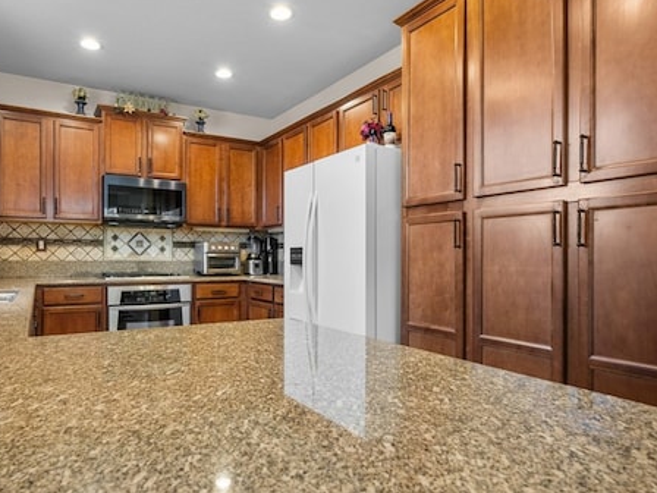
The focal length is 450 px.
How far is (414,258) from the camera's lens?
7.48ft

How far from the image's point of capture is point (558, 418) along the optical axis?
57cm

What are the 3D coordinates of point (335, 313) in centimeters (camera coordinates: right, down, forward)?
(3, 38, 253)

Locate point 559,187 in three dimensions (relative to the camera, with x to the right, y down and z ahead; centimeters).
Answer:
(82, -21, 170)

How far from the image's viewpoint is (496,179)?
1923mm

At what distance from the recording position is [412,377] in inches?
28.7

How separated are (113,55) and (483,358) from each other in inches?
124

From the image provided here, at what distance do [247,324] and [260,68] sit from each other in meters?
2.85

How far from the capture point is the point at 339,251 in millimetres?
2510

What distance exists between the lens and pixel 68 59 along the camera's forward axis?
10.4 ft

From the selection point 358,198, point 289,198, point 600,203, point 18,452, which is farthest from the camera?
point 289,198

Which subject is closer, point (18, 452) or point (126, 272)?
point (18, 452)

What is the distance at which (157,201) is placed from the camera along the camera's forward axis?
3.79 m

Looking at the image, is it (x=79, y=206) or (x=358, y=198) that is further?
(x=79, y=206)

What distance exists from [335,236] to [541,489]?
2.18 metres

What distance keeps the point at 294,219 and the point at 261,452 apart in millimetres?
2642

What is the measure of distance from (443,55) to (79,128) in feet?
9.61

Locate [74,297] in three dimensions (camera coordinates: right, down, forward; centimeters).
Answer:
(-193, 38, 319)

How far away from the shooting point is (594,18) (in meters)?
1.61

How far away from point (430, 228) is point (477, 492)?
6.19ft

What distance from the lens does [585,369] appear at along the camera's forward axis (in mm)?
1618

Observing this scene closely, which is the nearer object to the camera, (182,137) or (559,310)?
(559,310)

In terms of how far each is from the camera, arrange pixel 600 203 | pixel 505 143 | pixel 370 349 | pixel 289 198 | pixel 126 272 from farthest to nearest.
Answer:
pixel 126 272, pixel 289 198, pixel 505 143, pixel 600 203, pixel 370 349
